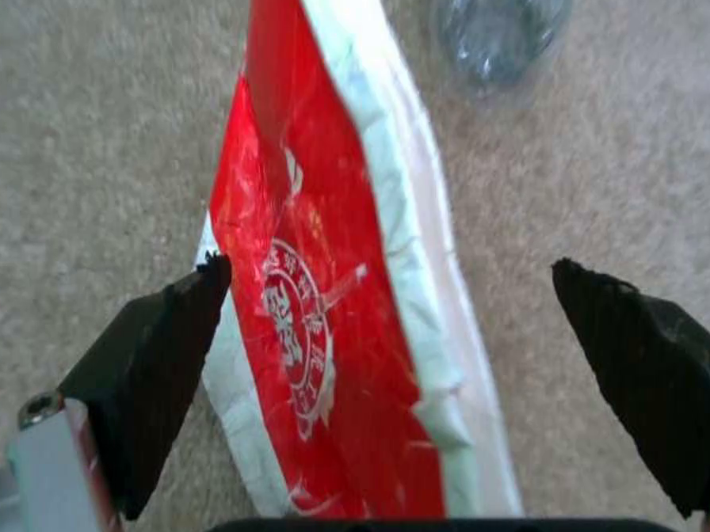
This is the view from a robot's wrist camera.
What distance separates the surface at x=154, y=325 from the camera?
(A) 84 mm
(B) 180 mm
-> A
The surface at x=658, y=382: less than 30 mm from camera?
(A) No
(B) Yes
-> A
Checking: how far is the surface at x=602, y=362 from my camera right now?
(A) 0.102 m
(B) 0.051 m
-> A
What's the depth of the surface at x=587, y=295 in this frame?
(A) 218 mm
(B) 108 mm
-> B
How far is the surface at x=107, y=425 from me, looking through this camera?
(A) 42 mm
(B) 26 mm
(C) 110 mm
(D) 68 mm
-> D
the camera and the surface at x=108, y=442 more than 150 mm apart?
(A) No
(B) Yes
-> A
